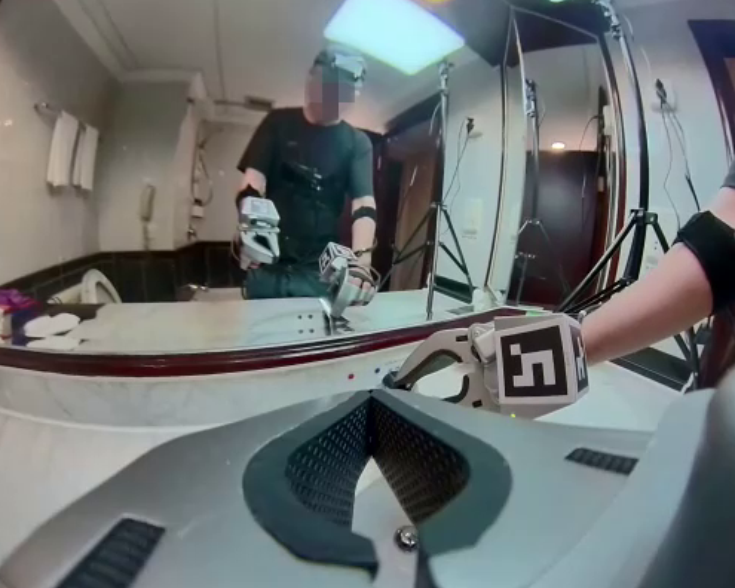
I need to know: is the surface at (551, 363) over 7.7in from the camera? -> no
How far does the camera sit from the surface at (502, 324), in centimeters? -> 17.4cm
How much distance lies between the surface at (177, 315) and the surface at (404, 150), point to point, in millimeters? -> 1976mm
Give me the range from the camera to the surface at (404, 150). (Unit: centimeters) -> 171.7cm
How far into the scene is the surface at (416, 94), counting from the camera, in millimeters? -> 1351mm
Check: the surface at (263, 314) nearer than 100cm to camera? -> yes
